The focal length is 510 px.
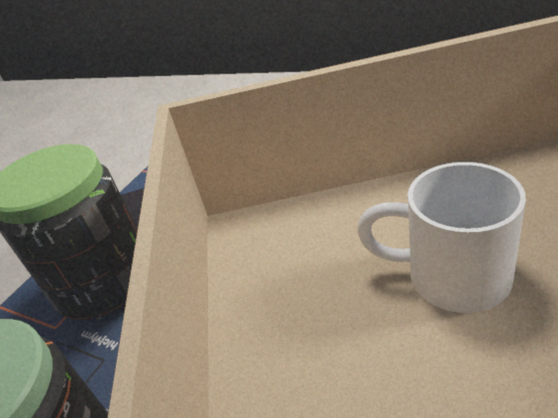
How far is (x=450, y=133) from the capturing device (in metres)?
0.46

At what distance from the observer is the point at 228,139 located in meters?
0.44

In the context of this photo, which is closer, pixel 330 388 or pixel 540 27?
pixel 330 388

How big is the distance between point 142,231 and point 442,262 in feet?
0.62

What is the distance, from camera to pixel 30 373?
24.4 cm

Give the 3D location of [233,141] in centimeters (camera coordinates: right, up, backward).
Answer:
(-4.0, 5.9, -44.3)

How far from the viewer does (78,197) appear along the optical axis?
0.36 metres

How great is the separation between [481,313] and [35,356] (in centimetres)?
27.6

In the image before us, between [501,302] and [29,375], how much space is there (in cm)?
29.4

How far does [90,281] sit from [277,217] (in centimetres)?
16.9

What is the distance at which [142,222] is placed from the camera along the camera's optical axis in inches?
11.93

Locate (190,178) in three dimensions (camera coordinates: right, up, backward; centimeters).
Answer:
(-7.7, 2.6, -44.6)

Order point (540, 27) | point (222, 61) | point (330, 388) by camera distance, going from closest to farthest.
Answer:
point (330, 388) < point (540, 27) < point (222, 61)

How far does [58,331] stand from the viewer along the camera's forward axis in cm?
41.4

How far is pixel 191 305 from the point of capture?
13.67 inches

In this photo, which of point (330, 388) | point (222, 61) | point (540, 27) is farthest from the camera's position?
point (222, 61)

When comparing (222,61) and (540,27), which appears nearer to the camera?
(540,27)

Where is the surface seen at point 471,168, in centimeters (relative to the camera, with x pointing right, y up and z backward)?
(13.4, 2.8, -35.4)

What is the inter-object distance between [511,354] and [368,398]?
96 mm

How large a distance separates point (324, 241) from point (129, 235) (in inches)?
6.30

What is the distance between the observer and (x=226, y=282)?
1.365ft

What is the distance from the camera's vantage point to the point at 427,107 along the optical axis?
44.4 centimetres
